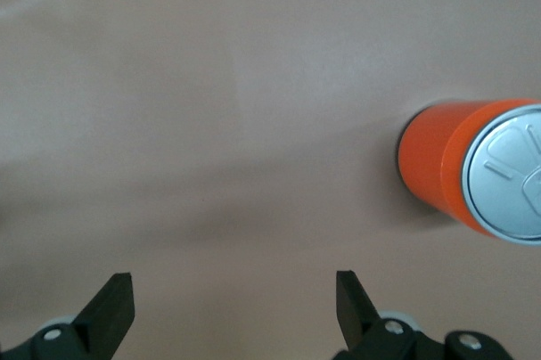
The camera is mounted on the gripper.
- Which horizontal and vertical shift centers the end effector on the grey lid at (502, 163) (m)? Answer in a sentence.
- The lateral and vertical move bringing the gripper in line with the grey lid at (502, 163) is 0.296 m to the right and 0.018 m up.
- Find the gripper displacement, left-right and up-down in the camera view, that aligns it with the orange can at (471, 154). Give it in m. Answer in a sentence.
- The sideways and vertical offset from the gripper's axis to the orange can at (471, 154) is 0.261 m to the right and 0.028 m up.
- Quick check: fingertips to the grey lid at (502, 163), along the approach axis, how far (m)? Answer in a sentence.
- Depth-wise, along the approach, the grey lid at (502, 163) lies in front of the fingers by 0.233 m.
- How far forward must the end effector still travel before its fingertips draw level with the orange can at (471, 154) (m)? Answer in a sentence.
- Depth-wise, along the approach, the orange can at (471, 154) lies in front of the fingers by 0.236 m.
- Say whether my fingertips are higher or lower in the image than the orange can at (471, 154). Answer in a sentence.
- The fingertips are lower in the image.
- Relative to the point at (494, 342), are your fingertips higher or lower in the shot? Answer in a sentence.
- In the shot, the fingertips appear higher than the point at (494, 342).
